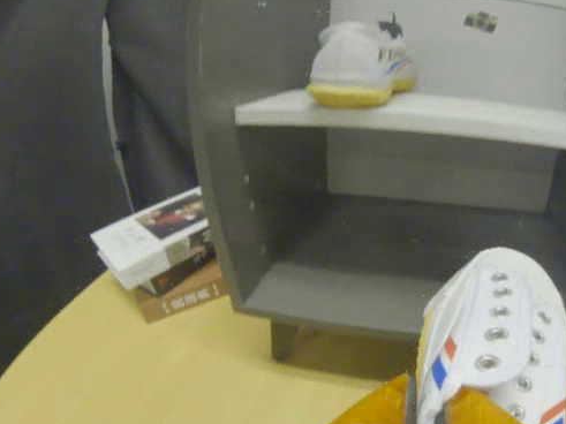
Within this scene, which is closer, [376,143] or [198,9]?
[198,9]

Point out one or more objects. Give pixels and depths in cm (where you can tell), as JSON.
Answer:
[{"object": "white shoe", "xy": [500, 341]}, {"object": "pale wooden bench", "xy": [151, 408], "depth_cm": 38.4}, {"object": "pale shelf", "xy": [462, 119], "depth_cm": 24.1}, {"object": "shoe cabinet", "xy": [266, 156], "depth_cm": 39.5}]

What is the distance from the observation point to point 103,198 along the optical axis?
3.131 ft

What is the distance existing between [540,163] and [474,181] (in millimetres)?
104

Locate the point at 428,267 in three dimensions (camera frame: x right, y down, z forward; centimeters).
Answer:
(15.9, 7.2, 38.5)

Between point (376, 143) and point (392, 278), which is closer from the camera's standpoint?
point (392, 278)

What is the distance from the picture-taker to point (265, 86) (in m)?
0.361

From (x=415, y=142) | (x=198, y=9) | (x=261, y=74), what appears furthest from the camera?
(x=415, y=142)

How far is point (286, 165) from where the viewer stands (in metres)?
0.441

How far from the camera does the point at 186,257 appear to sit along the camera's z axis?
564 mm

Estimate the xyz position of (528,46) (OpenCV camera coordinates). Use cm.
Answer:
(29.4, -26.2, 36.2)

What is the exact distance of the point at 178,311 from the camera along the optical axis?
57.0cm

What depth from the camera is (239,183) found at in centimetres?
35.6

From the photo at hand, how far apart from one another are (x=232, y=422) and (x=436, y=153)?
0.489m

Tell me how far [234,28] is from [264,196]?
0.202 m

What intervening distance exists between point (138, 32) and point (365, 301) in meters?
0.911

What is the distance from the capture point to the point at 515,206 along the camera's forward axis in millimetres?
473

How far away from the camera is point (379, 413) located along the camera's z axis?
10.8 cm
